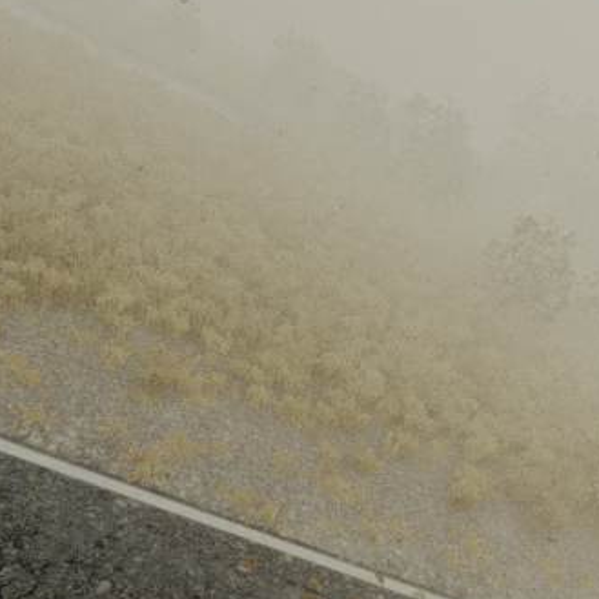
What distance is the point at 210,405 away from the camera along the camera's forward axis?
7.91 m

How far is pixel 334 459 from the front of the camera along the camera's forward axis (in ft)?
26.0

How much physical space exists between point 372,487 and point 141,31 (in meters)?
29.9

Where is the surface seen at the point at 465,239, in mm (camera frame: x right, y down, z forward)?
(5856, -1989, 21048)

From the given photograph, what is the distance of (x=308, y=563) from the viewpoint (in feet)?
19.5

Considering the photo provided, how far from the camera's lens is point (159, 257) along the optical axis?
36.5 feet

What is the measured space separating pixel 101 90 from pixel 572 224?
21502 mm

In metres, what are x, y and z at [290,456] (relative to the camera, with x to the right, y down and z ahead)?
(-0.12, 2.13, 7.64)

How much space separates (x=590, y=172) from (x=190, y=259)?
22.7 metres

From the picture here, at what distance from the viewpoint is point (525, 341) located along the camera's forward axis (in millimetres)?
13805

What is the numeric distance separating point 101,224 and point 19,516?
6.66 metres

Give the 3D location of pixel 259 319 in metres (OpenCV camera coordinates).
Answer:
(-0.69, 0.40, 10.21)

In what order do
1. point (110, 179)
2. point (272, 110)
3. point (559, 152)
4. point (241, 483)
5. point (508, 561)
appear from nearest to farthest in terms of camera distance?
1. point (241, 483)
2. point (508, 561)
3. point (110, 179)
4. point (272, 110)
5. point (559, 152)

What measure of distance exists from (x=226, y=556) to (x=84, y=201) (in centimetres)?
797

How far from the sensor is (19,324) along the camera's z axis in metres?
7.93

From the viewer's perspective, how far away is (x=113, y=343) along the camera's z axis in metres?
8.29

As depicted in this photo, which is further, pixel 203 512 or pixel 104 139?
pixel 104 139

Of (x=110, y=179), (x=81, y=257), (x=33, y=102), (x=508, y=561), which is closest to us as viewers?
(x=508, y=561)

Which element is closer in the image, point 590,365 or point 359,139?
point 590,365

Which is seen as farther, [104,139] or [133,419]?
[104,139]

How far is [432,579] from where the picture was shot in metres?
6.54

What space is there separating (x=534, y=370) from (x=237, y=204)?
7.71m
